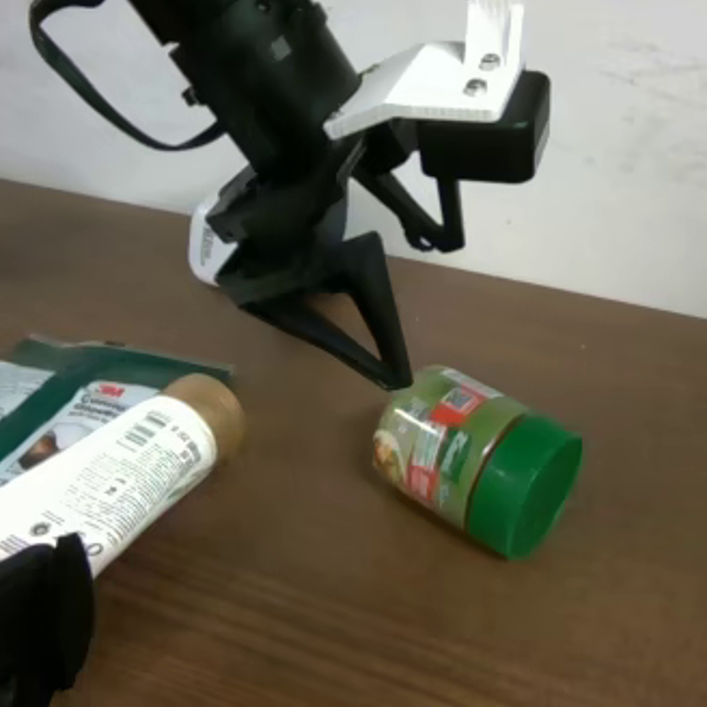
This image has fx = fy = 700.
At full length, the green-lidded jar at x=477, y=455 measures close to 10 centimeters.
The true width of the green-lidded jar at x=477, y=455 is 6 centimeters.
